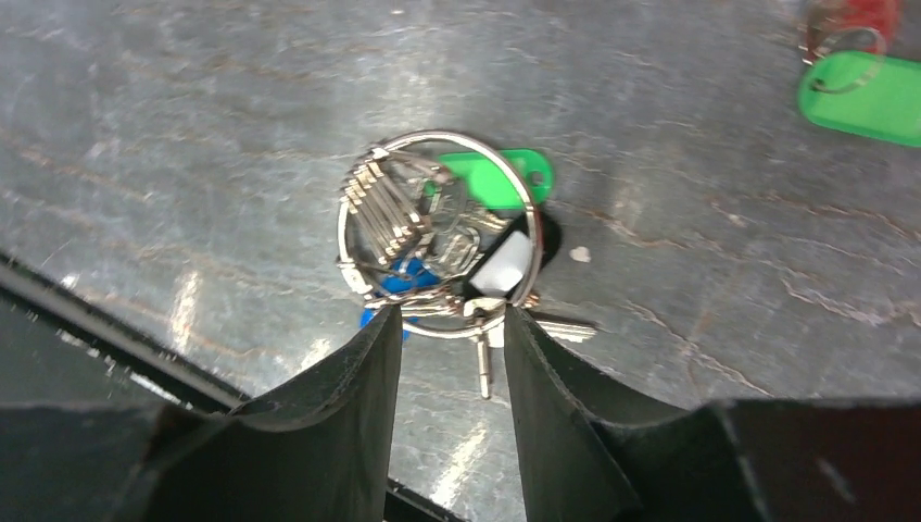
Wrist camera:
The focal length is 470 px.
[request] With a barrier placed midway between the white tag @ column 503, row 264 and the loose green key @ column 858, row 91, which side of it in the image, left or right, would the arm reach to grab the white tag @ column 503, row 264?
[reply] left
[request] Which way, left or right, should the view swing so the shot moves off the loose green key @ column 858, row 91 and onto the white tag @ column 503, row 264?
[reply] left
